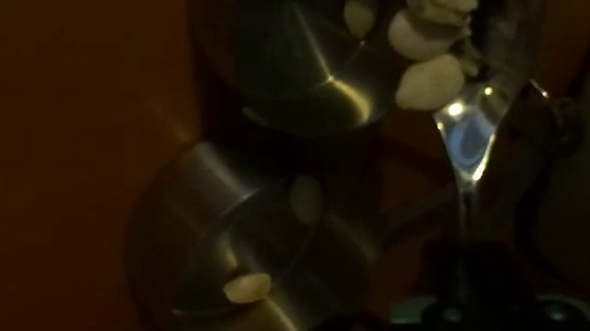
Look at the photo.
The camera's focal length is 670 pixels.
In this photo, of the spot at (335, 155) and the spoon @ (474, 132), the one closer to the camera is the spoon @ (474, 132).
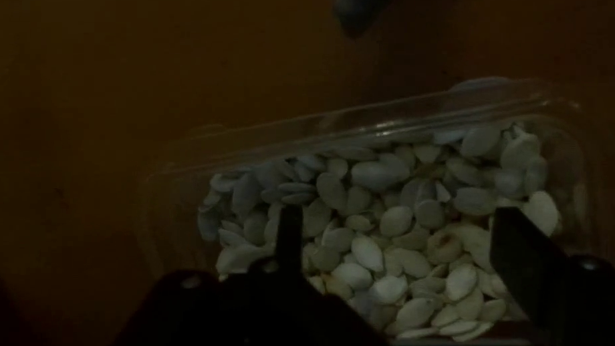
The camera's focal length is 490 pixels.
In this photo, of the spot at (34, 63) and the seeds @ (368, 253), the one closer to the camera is the seeds @ (368, 253).
